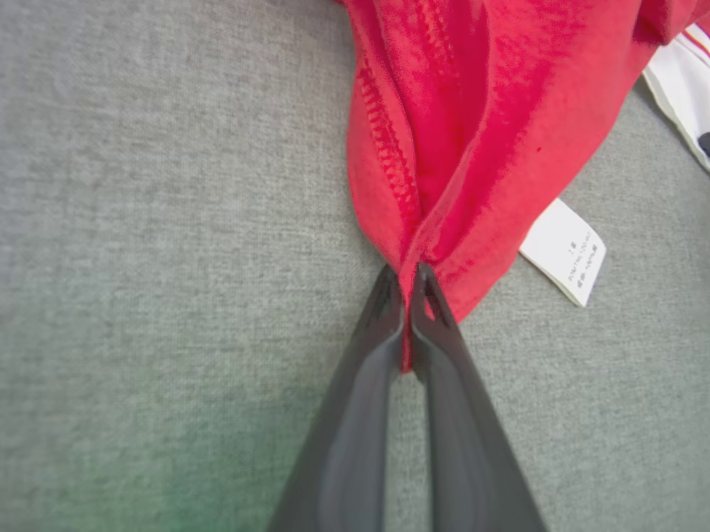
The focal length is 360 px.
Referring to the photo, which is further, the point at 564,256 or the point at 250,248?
the point at 564,256

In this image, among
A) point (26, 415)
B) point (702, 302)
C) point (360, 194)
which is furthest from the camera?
point (702, 302)

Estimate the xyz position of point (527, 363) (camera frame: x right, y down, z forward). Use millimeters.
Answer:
(52, 29, 103)

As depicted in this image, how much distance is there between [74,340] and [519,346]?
108 mm

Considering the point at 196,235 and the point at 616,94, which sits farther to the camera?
the point at 616,94

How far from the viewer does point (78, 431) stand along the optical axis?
0.239ft

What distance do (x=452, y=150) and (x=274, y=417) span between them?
0.269 ft

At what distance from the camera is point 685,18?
120mm

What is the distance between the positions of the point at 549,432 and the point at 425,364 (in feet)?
0.193

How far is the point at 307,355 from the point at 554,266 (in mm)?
82

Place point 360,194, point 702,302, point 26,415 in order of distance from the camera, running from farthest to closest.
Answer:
point 702,302
point 360,194
point 26,415

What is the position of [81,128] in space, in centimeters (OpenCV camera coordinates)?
(-6.1, -3.1, 8.3)

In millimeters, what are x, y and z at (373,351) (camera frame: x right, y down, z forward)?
(4, 17, 73)

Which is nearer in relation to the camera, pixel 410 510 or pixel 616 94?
pixel 410 510

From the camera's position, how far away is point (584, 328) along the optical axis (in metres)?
0.112

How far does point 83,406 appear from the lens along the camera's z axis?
0.242 ft

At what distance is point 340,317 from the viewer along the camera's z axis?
9.1cm

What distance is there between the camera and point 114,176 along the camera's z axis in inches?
3.27

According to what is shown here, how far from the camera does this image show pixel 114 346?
7.7 centimetres

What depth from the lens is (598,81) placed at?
4.07 inches

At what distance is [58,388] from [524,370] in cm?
11.1

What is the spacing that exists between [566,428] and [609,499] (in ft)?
0.098

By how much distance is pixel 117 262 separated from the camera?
0.080 meters
